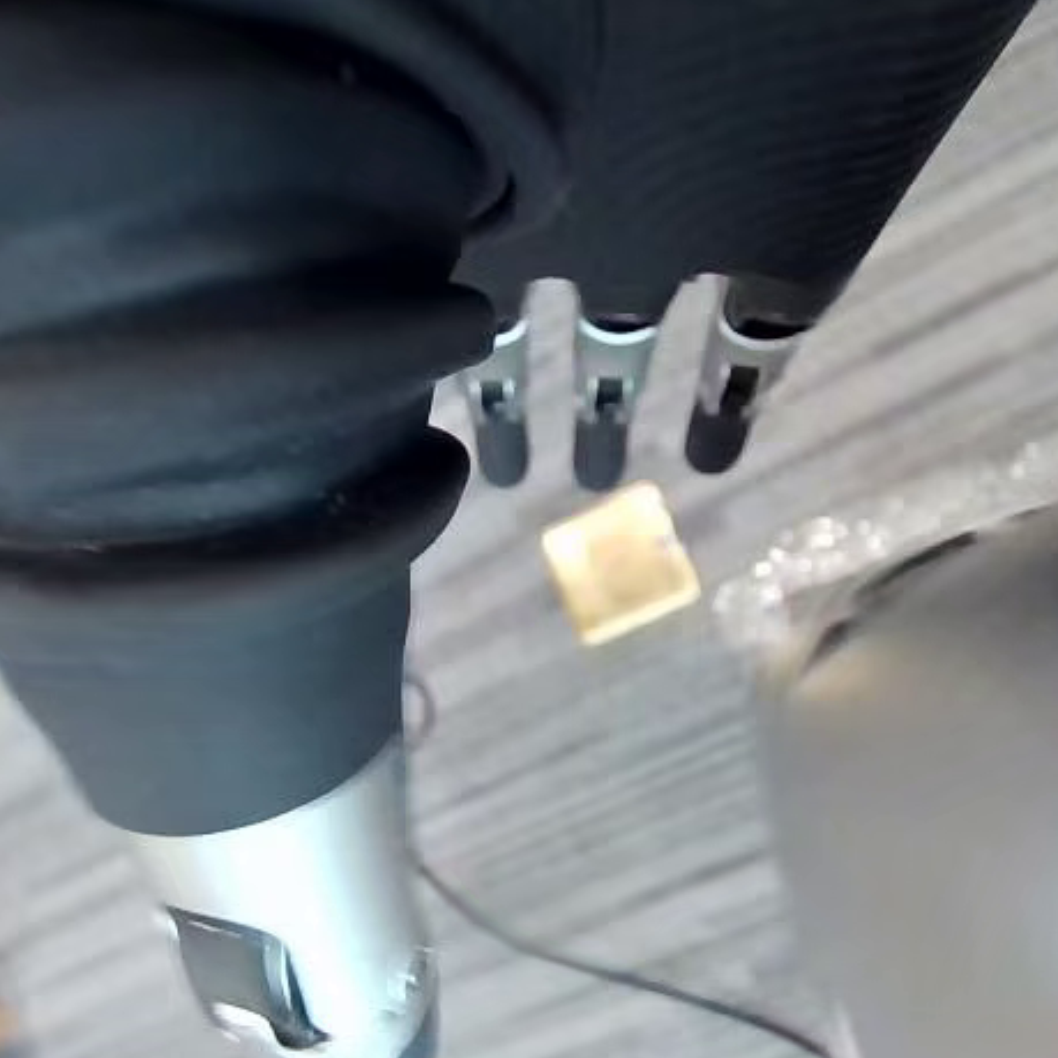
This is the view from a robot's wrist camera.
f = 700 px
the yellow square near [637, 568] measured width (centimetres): 11.4
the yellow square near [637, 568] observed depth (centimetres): 61.1
